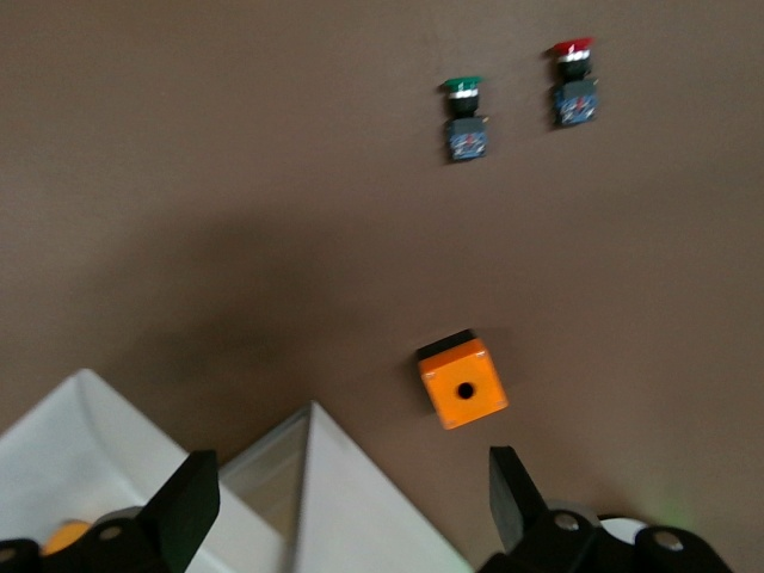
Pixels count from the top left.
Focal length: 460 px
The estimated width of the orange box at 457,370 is 7.8 cm.
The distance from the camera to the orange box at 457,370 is 50.3 cm.
